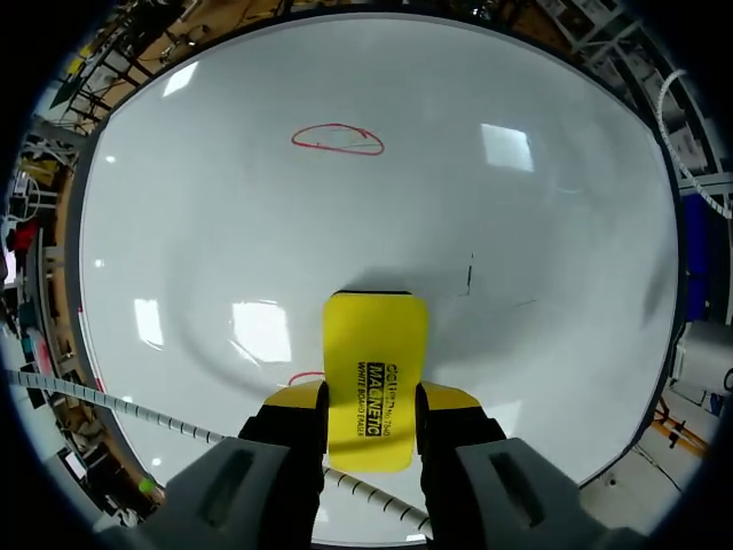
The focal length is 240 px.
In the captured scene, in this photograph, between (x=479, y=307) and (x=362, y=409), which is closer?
(x=362, y=409)

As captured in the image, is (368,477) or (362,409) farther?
(368,477)

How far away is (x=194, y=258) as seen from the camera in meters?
0.135

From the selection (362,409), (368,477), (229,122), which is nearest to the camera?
(362,409)

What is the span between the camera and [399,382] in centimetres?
10.4

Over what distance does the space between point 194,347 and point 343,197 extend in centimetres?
15.2

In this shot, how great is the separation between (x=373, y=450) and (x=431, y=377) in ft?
0.193

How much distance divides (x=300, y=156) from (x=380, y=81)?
78 millimetres

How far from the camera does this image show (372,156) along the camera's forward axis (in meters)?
0.130

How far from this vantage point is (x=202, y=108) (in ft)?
0.410

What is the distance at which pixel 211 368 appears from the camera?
141 mm

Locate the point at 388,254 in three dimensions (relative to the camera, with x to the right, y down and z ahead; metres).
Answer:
(0.009, -0.014, 0.135)

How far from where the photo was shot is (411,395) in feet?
0.338

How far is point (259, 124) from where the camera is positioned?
5.03 inches

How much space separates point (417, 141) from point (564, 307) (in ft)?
0.513

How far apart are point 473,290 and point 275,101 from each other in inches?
7.31

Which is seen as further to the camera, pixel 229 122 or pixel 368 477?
pixel 368 477

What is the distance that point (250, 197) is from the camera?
0.432 ft

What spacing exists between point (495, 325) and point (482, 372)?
1.30 inches

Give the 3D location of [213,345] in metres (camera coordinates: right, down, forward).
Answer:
(-0.112, 0.046, 0.139)

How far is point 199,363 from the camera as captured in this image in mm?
140

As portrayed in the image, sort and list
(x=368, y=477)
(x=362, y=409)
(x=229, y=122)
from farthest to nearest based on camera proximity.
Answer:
(x=368, y=477) → (x=229, y=122) → (x=362, y=409)

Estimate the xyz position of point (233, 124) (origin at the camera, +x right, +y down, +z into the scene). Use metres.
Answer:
(-0.102, -0.114, 0.127)
